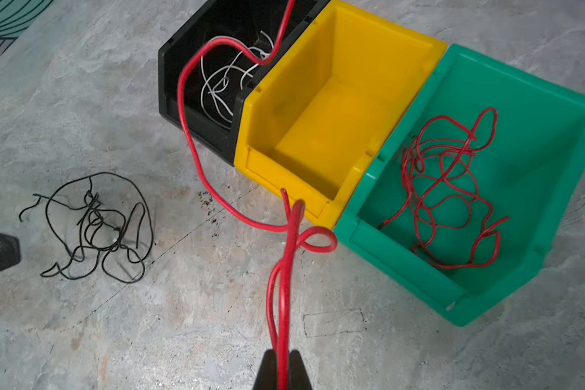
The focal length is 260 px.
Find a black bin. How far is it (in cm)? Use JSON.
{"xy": [240, 15], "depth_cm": 31.4}
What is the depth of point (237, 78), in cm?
34.0
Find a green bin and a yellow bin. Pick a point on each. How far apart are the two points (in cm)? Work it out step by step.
Green bin: pixel (529, 168), depth ≈ 22.2 cm
Yellow bin: pixel (324, 110), depth ≈ 30.6 cm
Offset in the image plane ≈ 18.1 cm
Depth offset = 30.6 - 22.2 = 8.4 cm
Straight-line distance = √(offset in the image plane² + depth offset²) = √(18.1² + 8.4²) = 20.0 cm
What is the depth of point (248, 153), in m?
0.25
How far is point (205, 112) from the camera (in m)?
0.32
